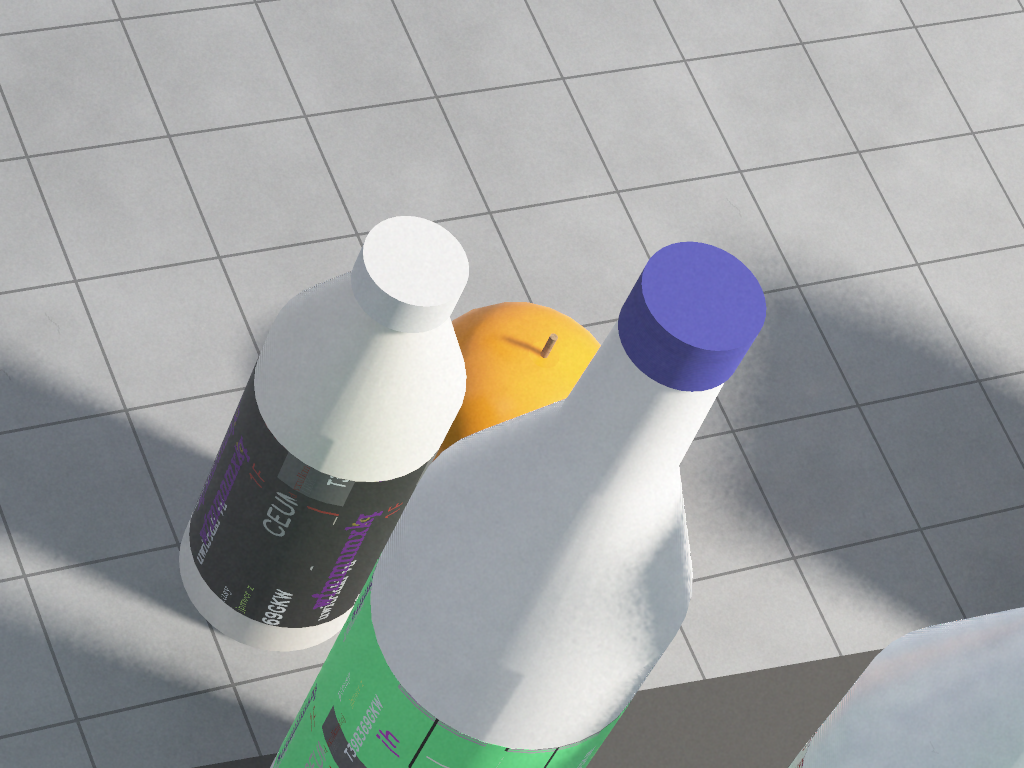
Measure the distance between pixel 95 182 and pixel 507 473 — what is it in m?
0.334

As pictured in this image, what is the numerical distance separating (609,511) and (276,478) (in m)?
0.181

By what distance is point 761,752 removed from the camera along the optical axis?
106.3cm

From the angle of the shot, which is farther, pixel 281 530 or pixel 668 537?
pixel 281 530

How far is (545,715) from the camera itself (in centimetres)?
84.6

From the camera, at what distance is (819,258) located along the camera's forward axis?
1184mm

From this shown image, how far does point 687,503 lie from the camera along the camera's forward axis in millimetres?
1108

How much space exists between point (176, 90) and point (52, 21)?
0.158 feet

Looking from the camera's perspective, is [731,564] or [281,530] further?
[731,564]

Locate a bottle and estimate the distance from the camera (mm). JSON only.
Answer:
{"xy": [329, 441], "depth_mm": 938}

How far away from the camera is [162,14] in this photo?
1.157m

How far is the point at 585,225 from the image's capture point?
3.809ft

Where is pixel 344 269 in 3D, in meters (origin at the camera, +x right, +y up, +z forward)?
(-0.056, 0.038, 1.119)

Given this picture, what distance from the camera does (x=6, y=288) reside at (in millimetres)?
1075

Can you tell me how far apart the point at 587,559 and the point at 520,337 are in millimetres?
241

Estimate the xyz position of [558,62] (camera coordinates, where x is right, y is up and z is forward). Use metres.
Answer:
(0.017, 0.115, 1.199)

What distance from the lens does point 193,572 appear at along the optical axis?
102.4cm
